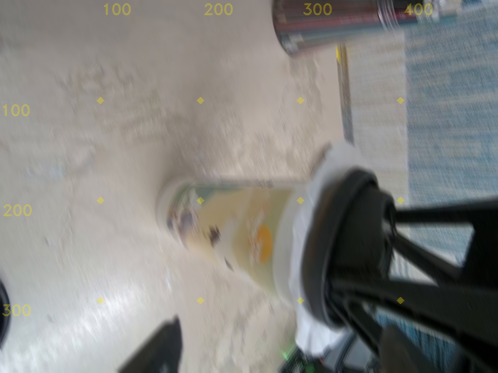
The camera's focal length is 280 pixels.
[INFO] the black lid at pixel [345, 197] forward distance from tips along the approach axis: 0.069 metres
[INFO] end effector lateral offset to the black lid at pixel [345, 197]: 0.034 metres to the right
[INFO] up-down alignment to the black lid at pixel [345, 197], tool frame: 0.012 metres up
